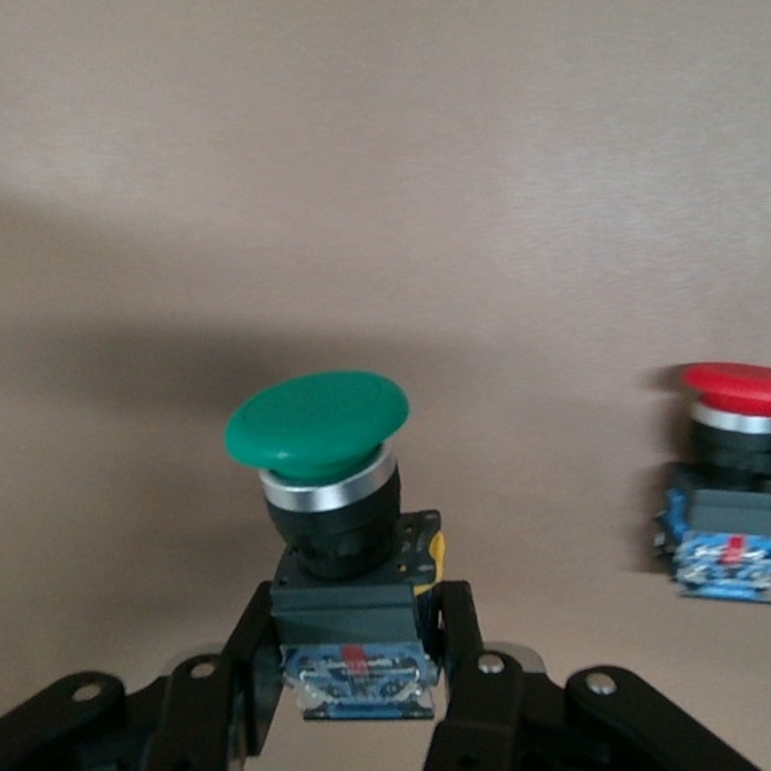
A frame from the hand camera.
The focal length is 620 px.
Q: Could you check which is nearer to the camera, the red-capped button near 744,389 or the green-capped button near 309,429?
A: The green-capped button.
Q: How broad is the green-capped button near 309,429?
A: About 36mm.
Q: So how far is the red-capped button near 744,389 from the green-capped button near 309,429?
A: About 140mm.
